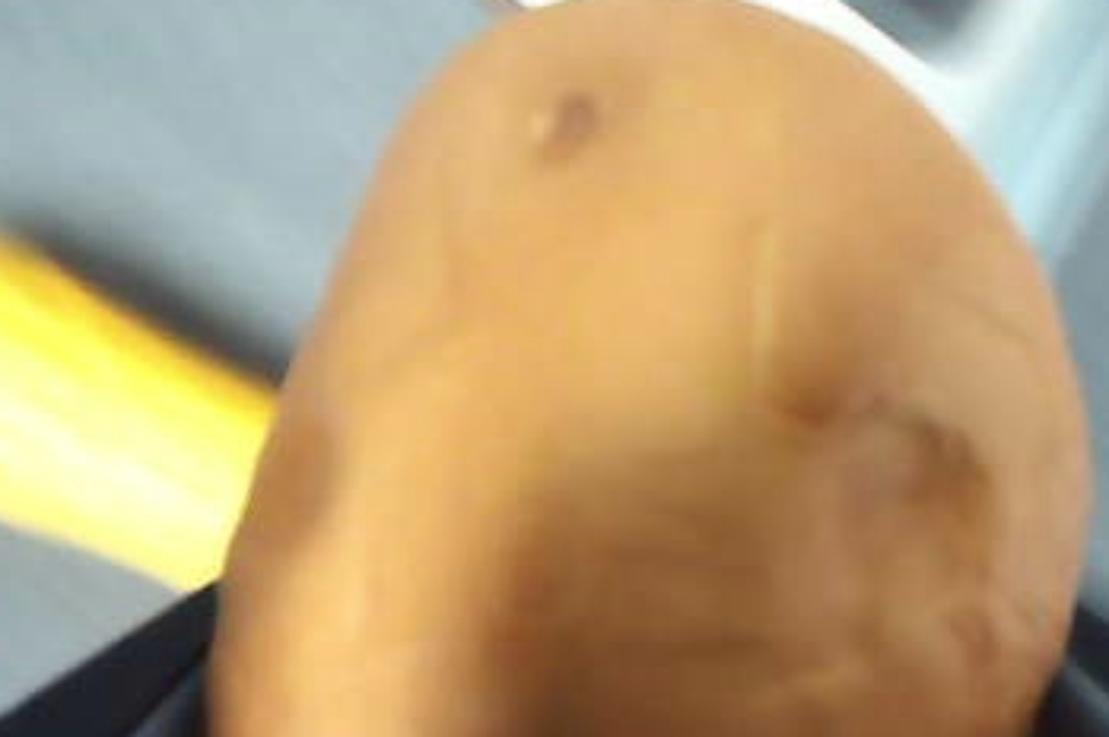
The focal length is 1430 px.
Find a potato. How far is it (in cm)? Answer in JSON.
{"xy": [653, 579], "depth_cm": 7.9}
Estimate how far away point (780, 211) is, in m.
0.086
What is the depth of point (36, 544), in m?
0.299
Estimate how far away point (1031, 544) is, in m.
0.090
